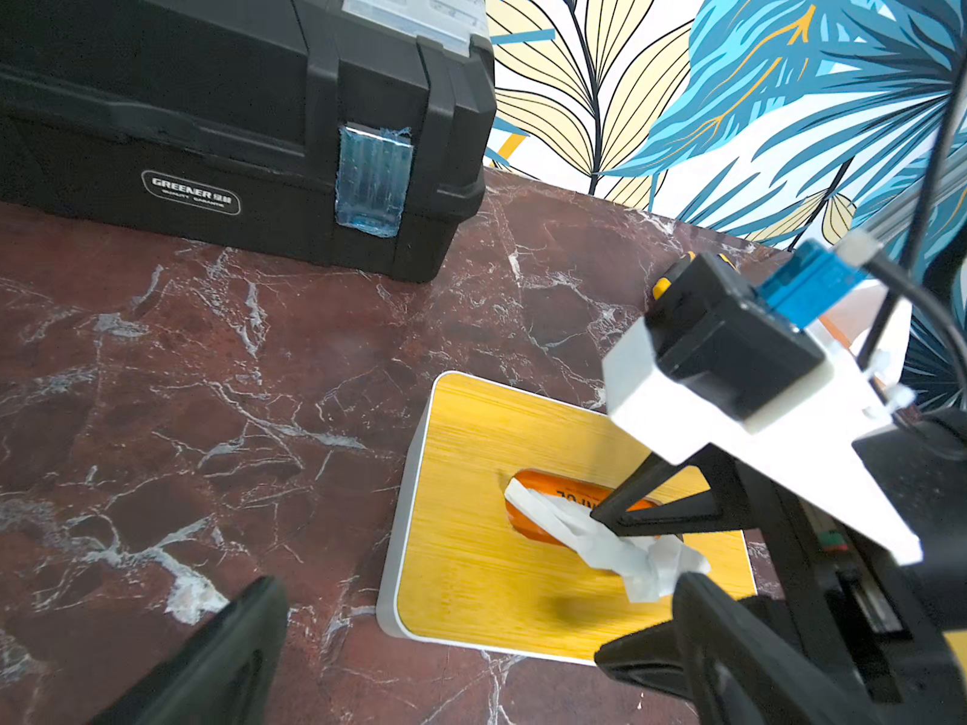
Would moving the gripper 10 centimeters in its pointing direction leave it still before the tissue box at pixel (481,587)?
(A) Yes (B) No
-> B
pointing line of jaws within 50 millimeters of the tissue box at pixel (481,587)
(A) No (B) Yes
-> A
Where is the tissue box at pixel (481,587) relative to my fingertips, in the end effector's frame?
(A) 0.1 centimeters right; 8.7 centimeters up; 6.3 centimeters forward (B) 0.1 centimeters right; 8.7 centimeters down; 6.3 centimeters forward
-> B
